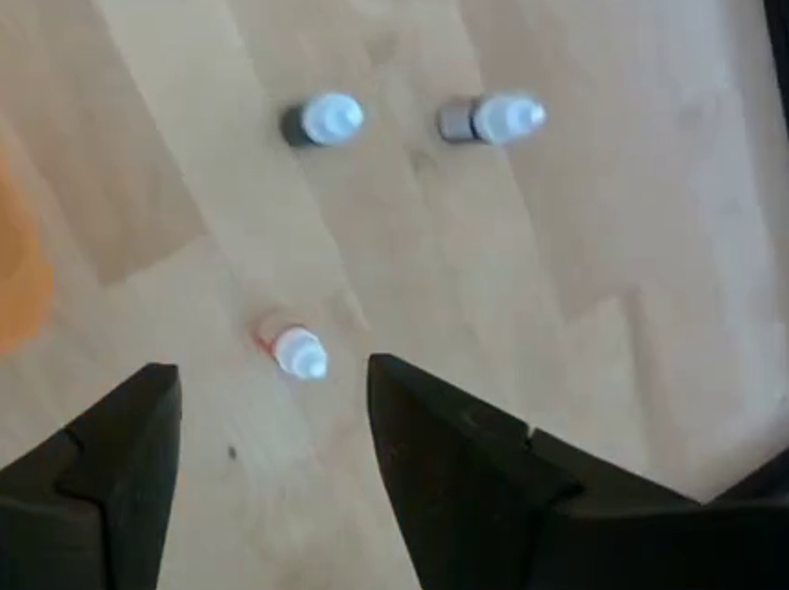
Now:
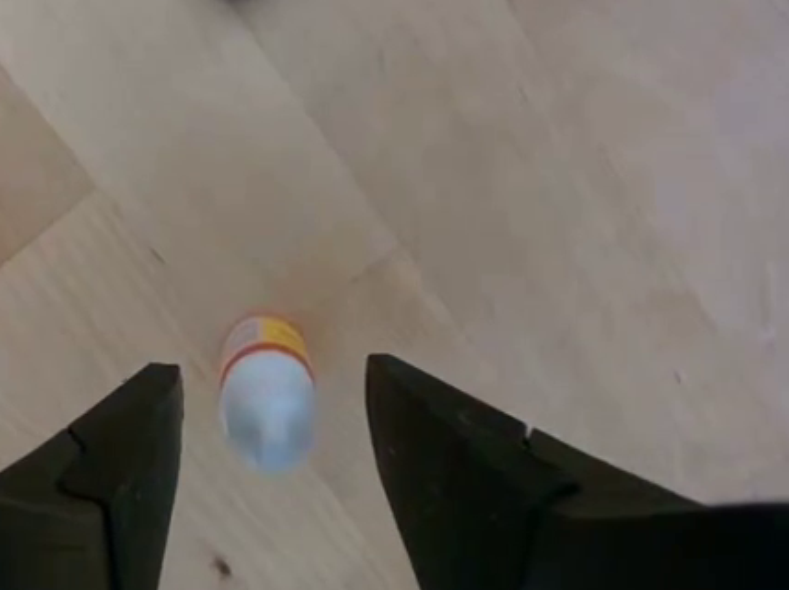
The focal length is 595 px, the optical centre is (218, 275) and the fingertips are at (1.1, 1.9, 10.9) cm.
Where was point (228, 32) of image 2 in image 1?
[289, 164]
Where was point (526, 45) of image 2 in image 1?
[419, 195]
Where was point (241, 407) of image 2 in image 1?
[274, 355]
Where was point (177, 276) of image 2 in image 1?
[240, 285]
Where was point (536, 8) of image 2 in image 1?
[426, 179]
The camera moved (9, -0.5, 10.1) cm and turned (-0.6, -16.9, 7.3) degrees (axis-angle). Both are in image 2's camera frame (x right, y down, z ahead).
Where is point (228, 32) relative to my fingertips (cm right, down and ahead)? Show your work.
Match in image 1: (289, 164)
Lens distortion: small
Corrected for the turn = (289, 164) rotated by (0.6, 16.9, -7.3) degrees = (462, 128)
Disparity in x = 462 - 228 = 234 px
Pixels from centre = 462 - 218 = 244 px
Depth = (focal length * move right - pixels from centre * move ahead) / disparity = (595 * 9 - 244 * 10.1) / 234 = (5355 - 2464.4) / 234 = 2890.6 / 234 = 12.4 cm
Right of the camera = (x - centre x) * depth / focal length = (228 - 218) * 12.4 / 595 = 0.2 cm
Down from the camera = (y - centre y) * depth / focal length = (32 - 275) * 12.4 / 595 = -5.1 cm
Offset = (right, down, depth) - fingertips = (0.2, -5.1, 12.4) - (1.1, 1.9, 10.9) = (-0.9, -7.0, 1.5) cm
Would the fingertips close on that exact spot? no
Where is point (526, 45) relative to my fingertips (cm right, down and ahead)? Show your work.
Match in image 1: (419, 195)
Lens distortion: small
Corrected for the turn = (419, 195) rotated by (0.6, 16.9, -7.3) degrees = (628, 134)
Disparity in x = 628 - 526 = 102 px
Pixels from centre = 628 - 218 = 410 px
Depth = (focal length * move right - pixels from centre * move ahead) / disparity = (595 * 9 - 410 * 10.1) / 102 = (5355 - 4141) / 102 = 1214 / 102 = 11.9 cm
Right of the camera = (x - centre x) * depth / focal length = (526 - 218) * 11.9 / 595 = 6.2 cm
Down from the camera = (y - centre y) * depth / focal length = (45 - 275) * 11.9 / 595 = -4.6 cm
Offset = (right, down, depth) - fingertips = (6.2, -4.6, 11.9) - (1.1, 1.9, 10.9) = (5.1, -6.5, 1.0) cm
Would the fingertips close on that exact spot? no
